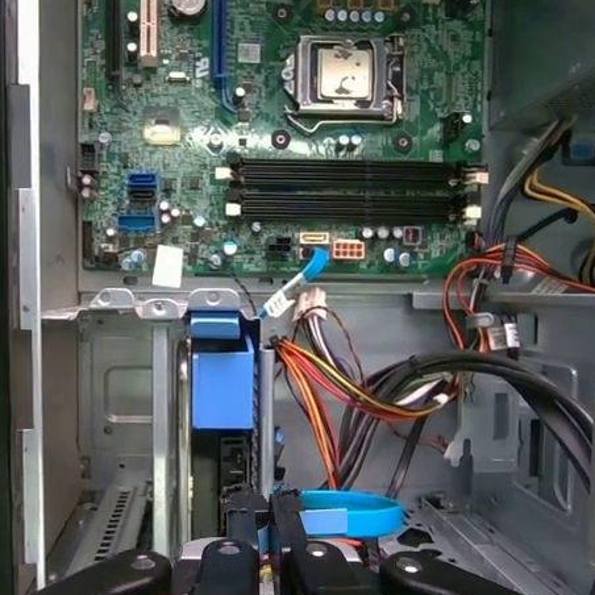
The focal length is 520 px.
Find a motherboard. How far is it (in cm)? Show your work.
Pixel: (261, 130)
Opposite edges: (80, 134), (481, 134)
Span in the image = 481 - 80 = 401 px
True span ≈ 24.7 cm
Distance from the camera = focal length × true span / span in the image = 520 × 24.7 / 401 = 32.0 cm
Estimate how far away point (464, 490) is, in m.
0.345
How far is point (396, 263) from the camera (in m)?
0.323
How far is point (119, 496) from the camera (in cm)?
31.0
